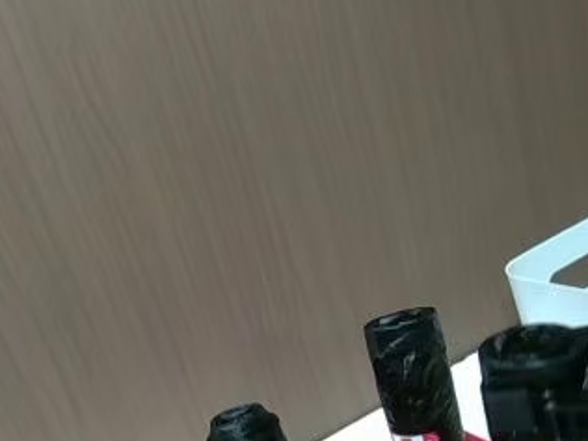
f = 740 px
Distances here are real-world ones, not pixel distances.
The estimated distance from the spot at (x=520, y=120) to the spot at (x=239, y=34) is 30.3 cm.
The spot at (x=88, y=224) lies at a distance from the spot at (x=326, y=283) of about 21.4 cm.
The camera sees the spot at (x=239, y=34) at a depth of 58.1 cm.
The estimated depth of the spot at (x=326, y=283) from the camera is 64.0 cm.
